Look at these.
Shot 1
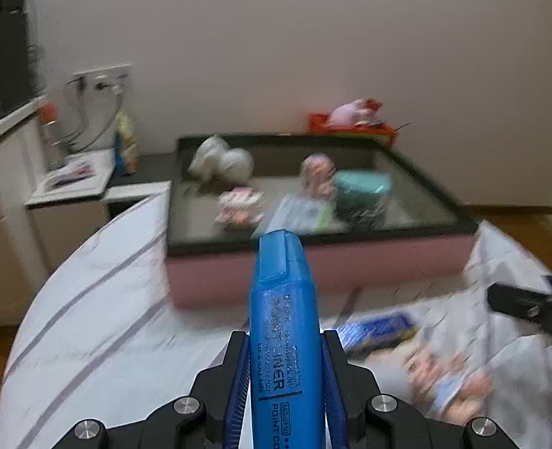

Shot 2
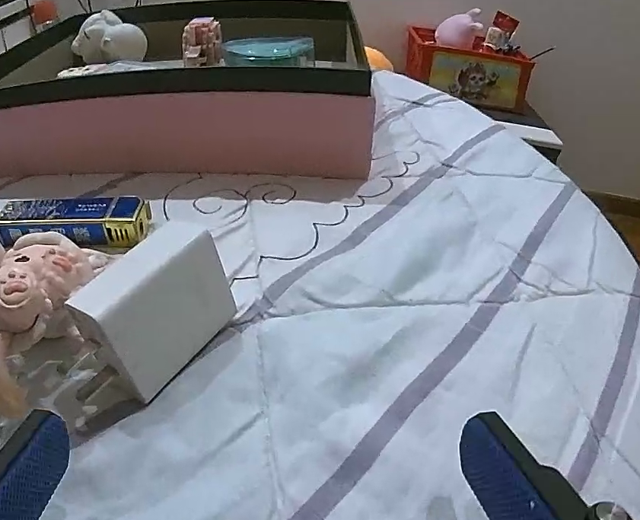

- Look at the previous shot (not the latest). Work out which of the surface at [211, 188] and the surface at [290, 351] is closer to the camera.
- Looking at the surface at [211, 188] and the surface at [290, 351], the camera sits closer to the surface at [290, 351].
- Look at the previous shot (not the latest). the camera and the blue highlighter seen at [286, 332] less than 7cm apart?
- no
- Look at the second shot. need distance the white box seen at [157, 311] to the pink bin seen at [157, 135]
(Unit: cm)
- From the white box seen at [157, 311] to the pink bin seen at [157, 135] it is 13.3cm.
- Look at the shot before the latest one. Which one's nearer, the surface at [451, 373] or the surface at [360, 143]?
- Looking at the surface at [451, 373] and the surface at [360, 143], what sits nearer the lens is the surface at [451, 373].
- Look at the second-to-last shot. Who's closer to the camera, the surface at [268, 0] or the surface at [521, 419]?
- Comparing how far the surface at [268, 0] and the surface at [521, 419] are from the camera, the nearer is the surface at [521, 419].
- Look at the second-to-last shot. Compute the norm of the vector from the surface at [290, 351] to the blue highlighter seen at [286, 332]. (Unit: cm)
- The blue highlighter seen at [286, 332] lies at a distance from the surface at [290, 351] of about 0.7cm.
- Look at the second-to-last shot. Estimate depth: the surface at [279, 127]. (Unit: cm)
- From the lens, the surface at [279, 127] is about 141.6cm away.
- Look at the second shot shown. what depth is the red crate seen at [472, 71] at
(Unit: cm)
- From the lens, the red crate seen at [472, 71] is about 113.3cm away.
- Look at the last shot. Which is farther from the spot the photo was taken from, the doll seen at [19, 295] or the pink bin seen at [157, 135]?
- Out of the doll seen at [19, 295] and the pink bin seen at [157, 135], the one further from the camera is the pink bin.
